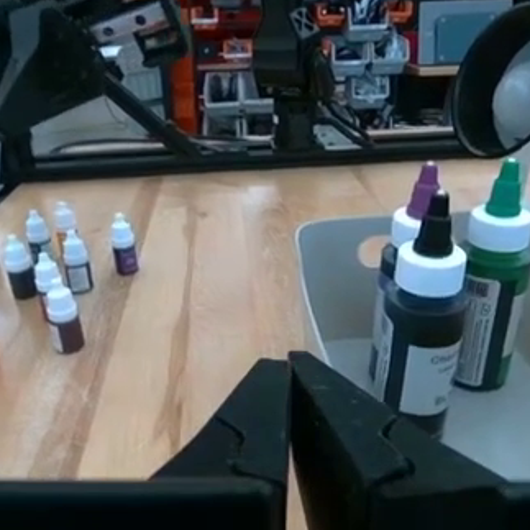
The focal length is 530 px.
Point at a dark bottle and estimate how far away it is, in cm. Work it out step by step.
Pixel: (424, 307)
Opposite edges: (384, 306), (464, 316)
Size in pixels = √((464 − 384)² + (316 − 306)²) = 81 px
Physical size ≈ 3.2 cm
Depth = focal length × physical size ÷ size in pixels = 530 × 3.2 ÷ 81 = 20.9 cm
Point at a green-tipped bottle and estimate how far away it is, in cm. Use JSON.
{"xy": [501, 222], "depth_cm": 24.3}
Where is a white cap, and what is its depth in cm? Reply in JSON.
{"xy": [15, 253], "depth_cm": 39.0}
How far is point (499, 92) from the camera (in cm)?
41.0
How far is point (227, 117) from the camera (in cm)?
223.1
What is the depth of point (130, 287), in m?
0.413
